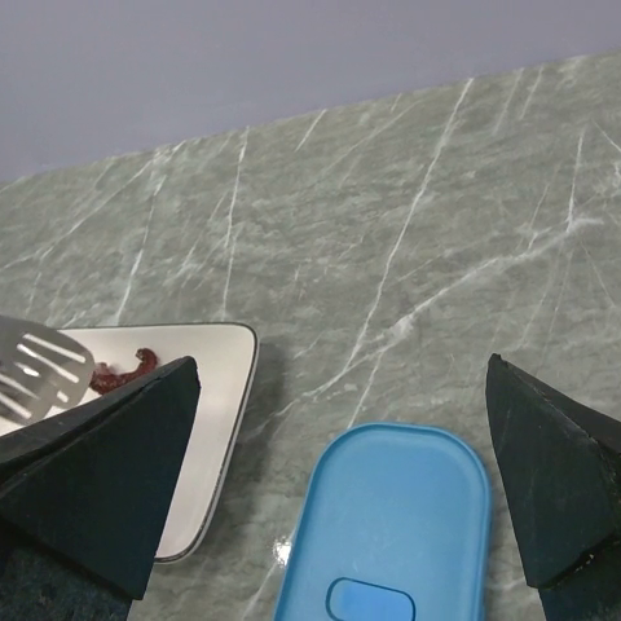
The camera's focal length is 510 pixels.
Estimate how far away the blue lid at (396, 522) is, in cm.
28.2
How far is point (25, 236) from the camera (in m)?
0.59
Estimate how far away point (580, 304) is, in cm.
31.2
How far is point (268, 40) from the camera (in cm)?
48.1
